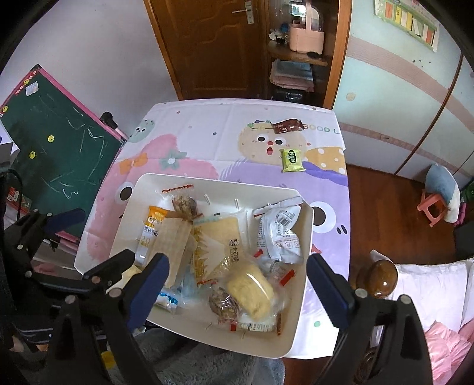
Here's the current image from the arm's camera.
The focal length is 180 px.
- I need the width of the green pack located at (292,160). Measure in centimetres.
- The green pack located at (292,160): about 4.4 cm.
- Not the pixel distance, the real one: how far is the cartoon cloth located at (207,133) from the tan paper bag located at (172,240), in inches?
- approx 12.4 in
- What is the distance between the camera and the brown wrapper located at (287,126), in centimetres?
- 42.6 cm or so.
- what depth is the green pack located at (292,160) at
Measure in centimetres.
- 37.4 cm or so.
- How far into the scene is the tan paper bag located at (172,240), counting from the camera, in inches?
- The depth is 10.7 in.
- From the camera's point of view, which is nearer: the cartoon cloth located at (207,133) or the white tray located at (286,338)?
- the white tray
